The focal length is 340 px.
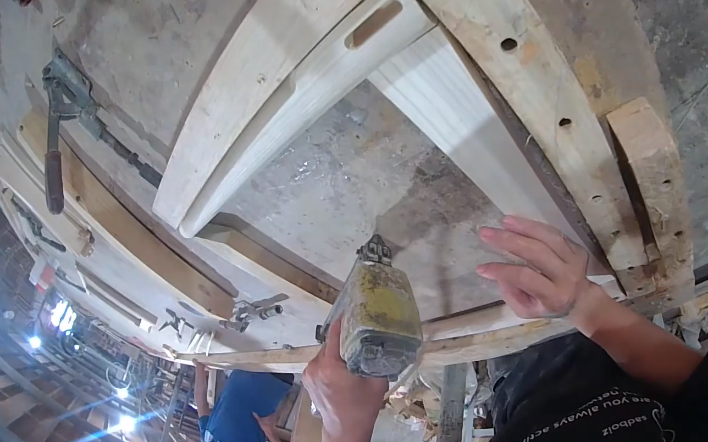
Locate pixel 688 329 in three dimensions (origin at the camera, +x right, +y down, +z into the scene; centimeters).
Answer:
(221.3, 82.5, 133.9)

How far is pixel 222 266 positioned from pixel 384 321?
0.446m

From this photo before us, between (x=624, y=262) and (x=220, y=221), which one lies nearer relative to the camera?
(x=624, y=262)

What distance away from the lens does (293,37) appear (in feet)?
0.545

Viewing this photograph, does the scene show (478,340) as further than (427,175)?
Yes

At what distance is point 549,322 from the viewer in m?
0.425

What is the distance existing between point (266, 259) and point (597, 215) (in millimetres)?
419

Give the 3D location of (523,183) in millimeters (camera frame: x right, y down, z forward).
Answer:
(135, -29, 244)

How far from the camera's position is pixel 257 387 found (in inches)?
52.50

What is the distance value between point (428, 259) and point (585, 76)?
28.5 centimetres

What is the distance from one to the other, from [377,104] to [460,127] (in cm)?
6.9

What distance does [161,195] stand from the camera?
0.347 metres

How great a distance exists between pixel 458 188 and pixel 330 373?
21.1cm

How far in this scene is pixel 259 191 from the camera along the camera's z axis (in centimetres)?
37.3

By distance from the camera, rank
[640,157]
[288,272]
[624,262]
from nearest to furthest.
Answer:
1. [640,157]
2. [624,262]
3. [288,272]

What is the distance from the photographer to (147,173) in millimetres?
353

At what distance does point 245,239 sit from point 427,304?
29.6 cm

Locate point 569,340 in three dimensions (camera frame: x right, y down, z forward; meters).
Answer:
(0.320, 0.193, 0.416)

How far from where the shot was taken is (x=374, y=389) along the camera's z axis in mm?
301

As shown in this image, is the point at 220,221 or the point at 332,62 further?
the point at 220,221

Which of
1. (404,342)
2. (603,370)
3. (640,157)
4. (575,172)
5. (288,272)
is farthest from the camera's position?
(288,272)

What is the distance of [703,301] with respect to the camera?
3.974 feet

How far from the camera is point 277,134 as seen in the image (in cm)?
23.8
